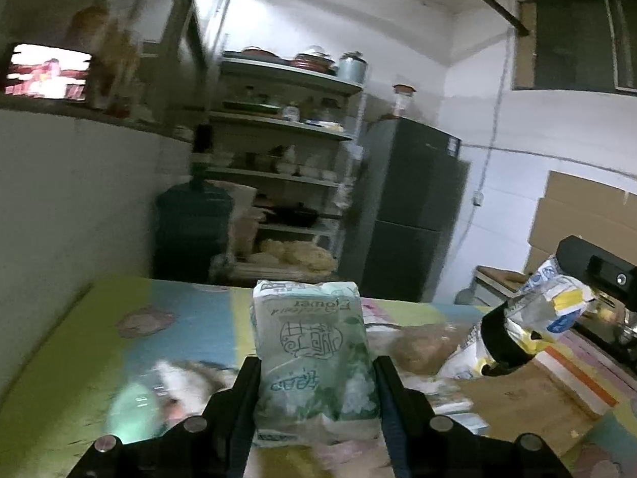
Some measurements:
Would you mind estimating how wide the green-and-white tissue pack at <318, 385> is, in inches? About 1.5 in across.
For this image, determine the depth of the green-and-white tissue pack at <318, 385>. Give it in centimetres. Approximately 10.3 cm.
